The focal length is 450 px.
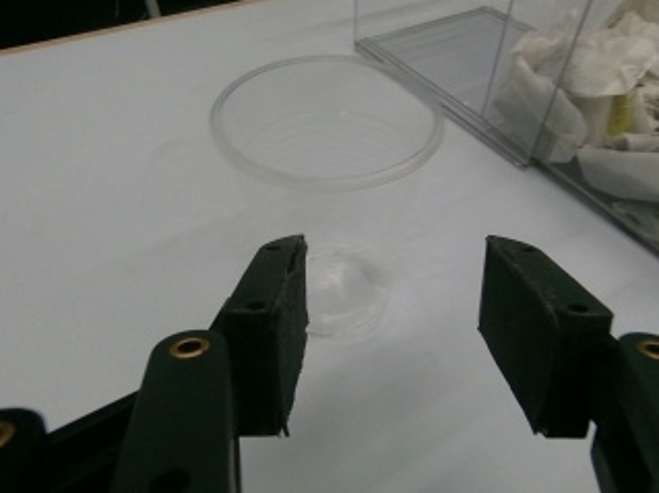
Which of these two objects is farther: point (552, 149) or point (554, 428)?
point (552, 149)

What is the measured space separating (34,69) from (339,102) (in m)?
0.30

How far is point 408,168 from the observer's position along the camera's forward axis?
0.389 feet

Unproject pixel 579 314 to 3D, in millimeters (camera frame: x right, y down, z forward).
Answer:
(39, 11, 68)

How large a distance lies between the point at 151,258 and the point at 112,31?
0.893 feet

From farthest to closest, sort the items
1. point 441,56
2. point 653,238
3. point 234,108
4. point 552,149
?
1. point 441,56
2. point 552,149
3. point 653,238
4. point 234,108

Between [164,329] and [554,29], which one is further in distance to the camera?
[554,29]

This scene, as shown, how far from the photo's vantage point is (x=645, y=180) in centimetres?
20.1

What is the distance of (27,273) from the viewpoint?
0.692 ft

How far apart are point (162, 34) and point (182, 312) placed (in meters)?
0.29

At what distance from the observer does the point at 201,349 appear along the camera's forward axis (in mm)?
70

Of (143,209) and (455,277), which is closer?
(455,277)

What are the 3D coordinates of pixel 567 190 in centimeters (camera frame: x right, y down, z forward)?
(13.5, -3.2, 24.7)

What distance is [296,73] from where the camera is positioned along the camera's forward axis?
15.6 cm

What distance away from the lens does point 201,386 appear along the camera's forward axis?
6.1cm

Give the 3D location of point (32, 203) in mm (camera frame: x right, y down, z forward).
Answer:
(-157, -23, 243)

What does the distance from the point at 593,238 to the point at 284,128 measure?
16.9 centimetres

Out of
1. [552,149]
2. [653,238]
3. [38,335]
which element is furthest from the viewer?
[552,149]

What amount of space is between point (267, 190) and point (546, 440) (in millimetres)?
133

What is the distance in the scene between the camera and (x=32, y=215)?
0.775 ft

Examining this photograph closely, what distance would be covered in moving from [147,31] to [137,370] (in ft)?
1.05

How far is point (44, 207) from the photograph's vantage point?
0.24 metres

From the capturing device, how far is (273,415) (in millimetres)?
77
